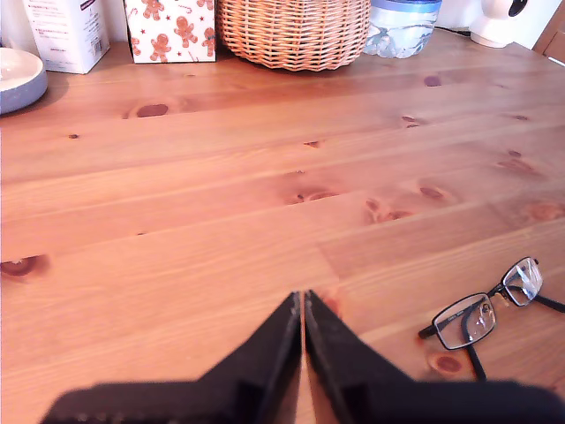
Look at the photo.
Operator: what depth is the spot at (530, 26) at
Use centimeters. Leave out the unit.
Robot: 64.7
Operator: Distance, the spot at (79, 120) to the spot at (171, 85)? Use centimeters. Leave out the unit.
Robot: 10.9
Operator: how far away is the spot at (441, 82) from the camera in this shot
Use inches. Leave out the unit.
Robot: 19.6
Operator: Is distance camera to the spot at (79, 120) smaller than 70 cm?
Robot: yes
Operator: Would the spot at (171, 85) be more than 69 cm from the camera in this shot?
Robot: no
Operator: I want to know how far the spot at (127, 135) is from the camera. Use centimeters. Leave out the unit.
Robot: 38.9
